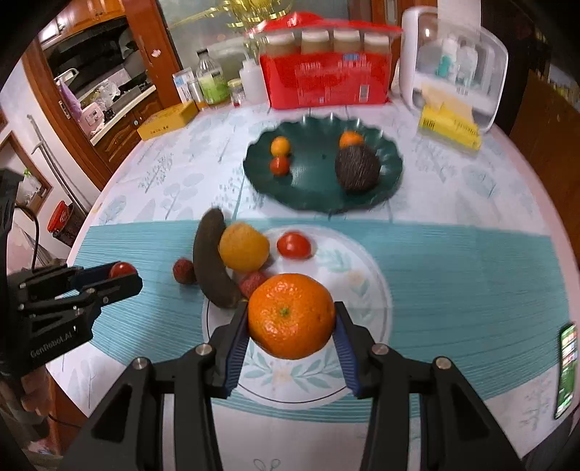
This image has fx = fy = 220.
Operator: Say the dark green scalloped dish at (393, 170) is blown leftward. Does it drift toward the middle or the edge of the image?
Robot: the middle
Operator: A bar sliding in from the left side of the image would reach which one last, the rough red lychee or the glossy tomato at (293, 245)?
Robot: the glossy tomato
Operator: If someone pokes the left side of the glossy tomato at (293, 245) from the camera's perspective, does it slide closer or farther with respect to the rough red lychee?
Robot: farther
Operator: If you average the pixel positions of the long dark dull-skinned banana and the red package, is the result to the right or left of the long dark dull-skinned banana?
Robot: right
